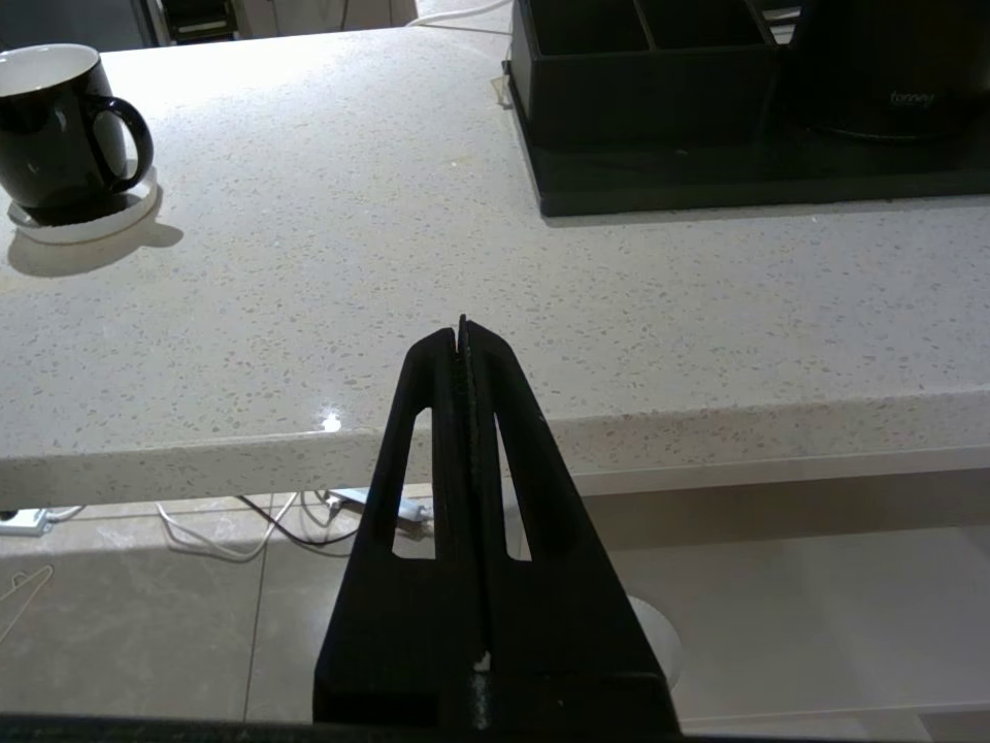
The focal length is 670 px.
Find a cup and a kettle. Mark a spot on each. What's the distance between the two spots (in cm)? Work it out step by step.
Cup: at (41, 124), depth ≈ 38.0 cm
Kettle: at (896, 62), depth ≈ 43.1 cm
Offset across the image ≈ 53.3 cm
Depth offset = 43.1 - 38.0 = 5.1 cm
Distance = √(offset across the image² + depth offset²) = √(53.3² + 5.1²) = 53.5 cm
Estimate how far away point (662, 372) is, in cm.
30.7
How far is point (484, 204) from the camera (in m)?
0.406
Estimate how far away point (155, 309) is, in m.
0.350
